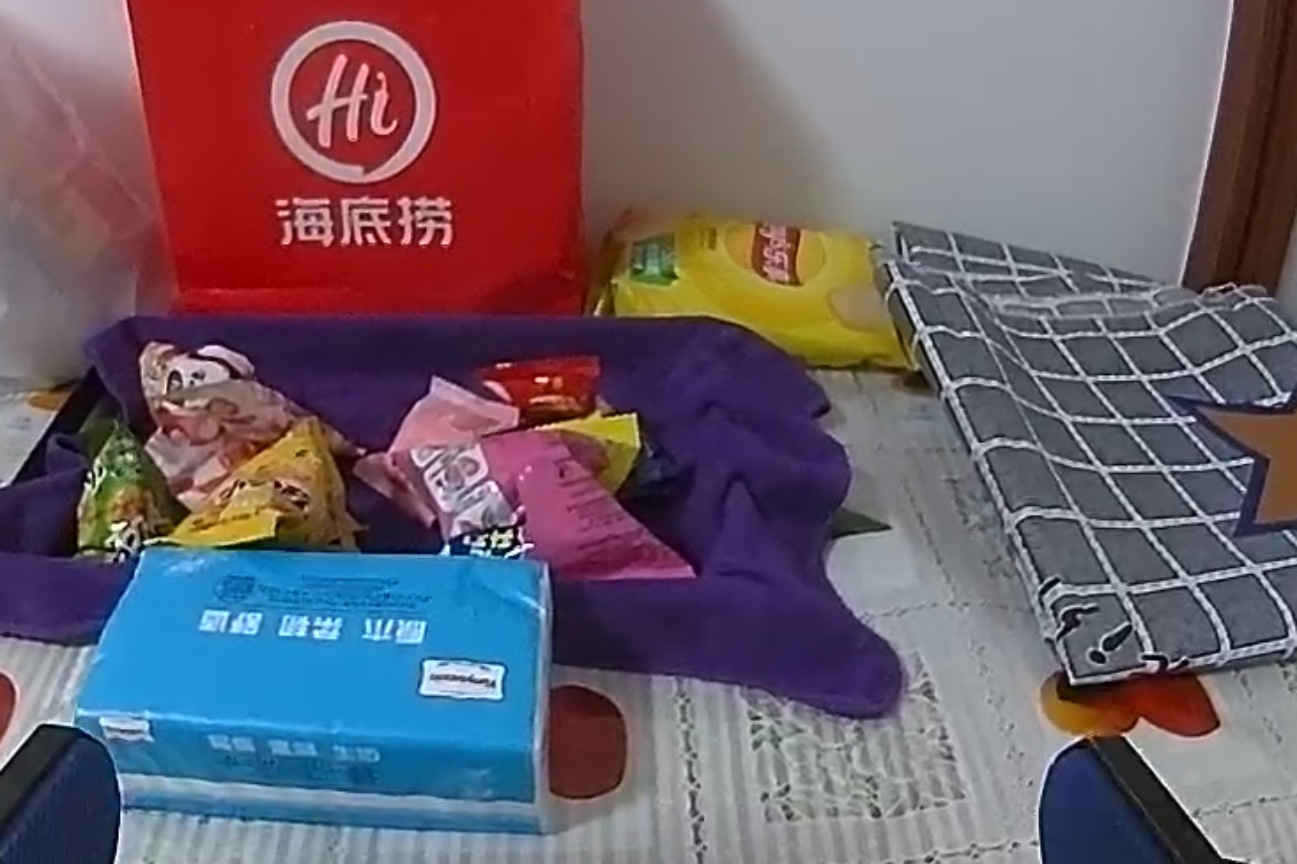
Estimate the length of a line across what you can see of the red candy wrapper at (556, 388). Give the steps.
Physical size ≈ 5.1 cm
Edge pixels: (488, 393), (599, 386)
Size in the image = sqrt((599 - 488)^2 + (393 - 386)^2) = 111 px
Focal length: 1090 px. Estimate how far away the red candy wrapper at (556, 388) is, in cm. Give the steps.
Depth = focal length * physical size / size in the image = 1090 * 5.1 / 111 = 50.1 cm
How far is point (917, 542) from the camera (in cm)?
47.1
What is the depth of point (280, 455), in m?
0.43
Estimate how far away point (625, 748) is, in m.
0.38
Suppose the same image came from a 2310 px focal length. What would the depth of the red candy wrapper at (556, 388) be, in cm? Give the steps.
Depth = focal length * physical size / size in the image = 2310 * 5.1 / 111 = 106.1 cm
